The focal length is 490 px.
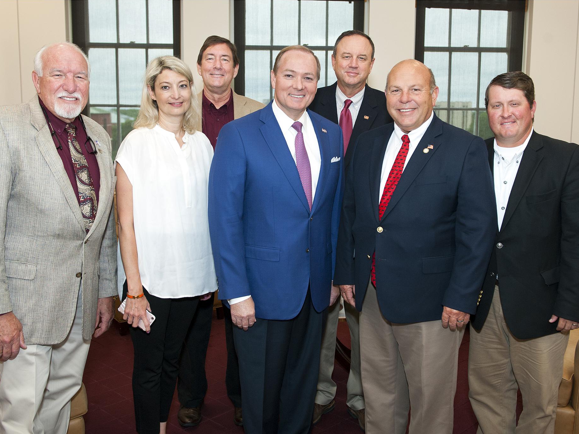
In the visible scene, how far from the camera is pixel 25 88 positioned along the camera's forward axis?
533 centimetres

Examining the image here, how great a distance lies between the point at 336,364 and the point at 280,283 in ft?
6.83

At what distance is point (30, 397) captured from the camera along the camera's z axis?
2092 mm

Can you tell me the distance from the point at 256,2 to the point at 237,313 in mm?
4519

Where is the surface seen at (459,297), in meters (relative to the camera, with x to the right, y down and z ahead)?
(0.74, 0.35, 2.12)

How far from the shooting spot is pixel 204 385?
306 centimetres

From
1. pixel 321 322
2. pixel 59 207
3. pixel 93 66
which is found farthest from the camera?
pixel 93 66

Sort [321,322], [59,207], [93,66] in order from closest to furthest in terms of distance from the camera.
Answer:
[59,207] < [321,322] < [93,66]

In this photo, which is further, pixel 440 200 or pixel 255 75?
pixel 255 75

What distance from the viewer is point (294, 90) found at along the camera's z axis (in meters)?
2.25

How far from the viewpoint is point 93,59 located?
18.8ft

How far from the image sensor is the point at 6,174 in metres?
1.96

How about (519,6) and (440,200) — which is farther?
(519,6)

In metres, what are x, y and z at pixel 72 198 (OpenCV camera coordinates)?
(-0.93, -0.08, 2.09)

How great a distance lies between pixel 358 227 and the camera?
2355 mm

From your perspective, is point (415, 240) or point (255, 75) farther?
point (255, 75)

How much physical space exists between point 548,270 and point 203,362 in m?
1.94

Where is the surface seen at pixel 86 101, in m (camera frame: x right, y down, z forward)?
(-0.93, -0.53, 2.25)

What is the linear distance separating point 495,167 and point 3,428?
2.49m

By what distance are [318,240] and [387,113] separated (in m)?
1.14

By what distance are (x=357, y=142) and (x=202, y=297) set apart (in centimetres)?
116

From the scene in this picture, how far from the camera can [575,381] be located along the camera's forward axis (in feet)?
8.16

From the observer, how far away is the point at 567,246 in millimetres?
2186
